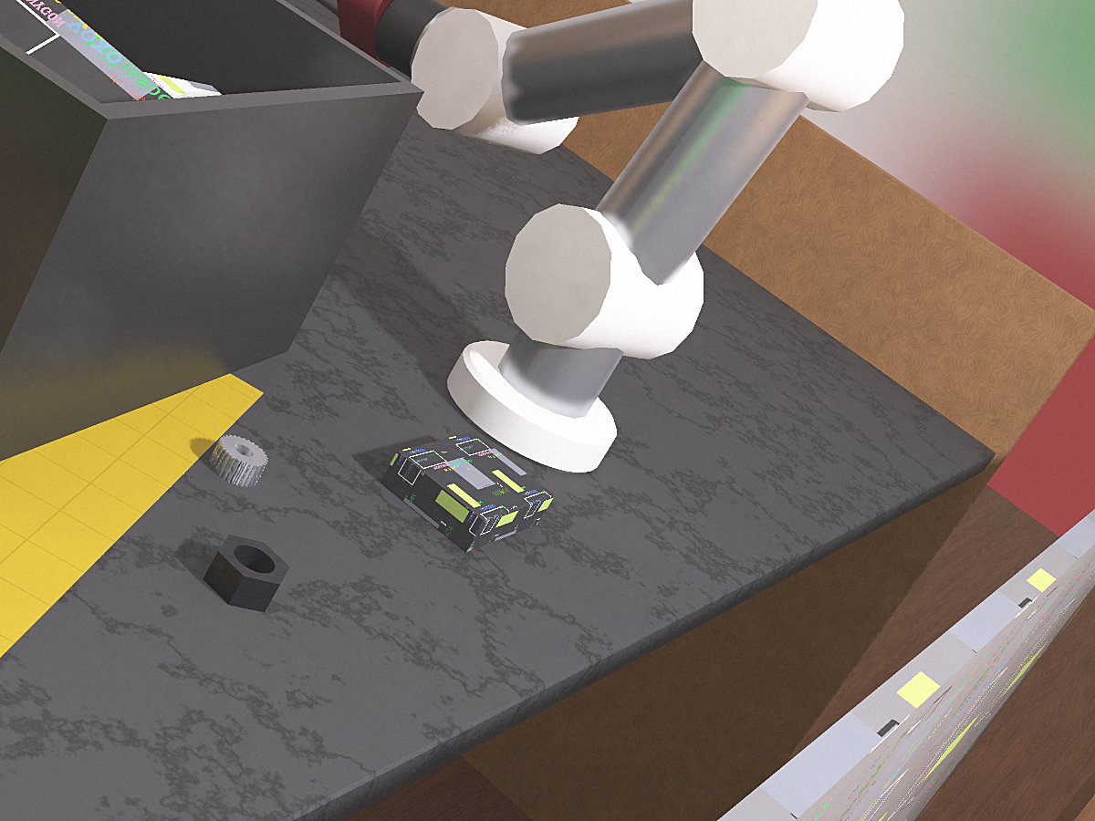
Query: Does the box at <466, 490> fall at a range of less than 220 cm from the camera? Answer in JSON.
Result: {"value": true}
Query: closer to camera: the nut at <245, 573> or the spot at <195, 365>? Answer in JSON.
Result: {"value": "nut at <245, 573>"}
Query: Could you estimate how far the gear at <238, 461> is from the camera? Use cm. Answer in JSON.
Result: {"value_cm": 104.8}
Query: Tell me the distance from the viewpoint to the spot at <368, 190>. Use cm. Answer in JSON.
Result: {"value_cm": 121.0}
Query: what is distance of the spot at <607, 602> to the camera
Use cm. Answer in JSON.
Result: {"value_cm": 118.2}
Query: Range to the spot at <243, 130>? Use cm. Answer in JSON.
Result: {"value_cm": 96.5}
Query: How far from the camera would you say the spot at <1037, 275> is? Use cm. Answer in JSON.
Result: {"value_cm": 204.2}
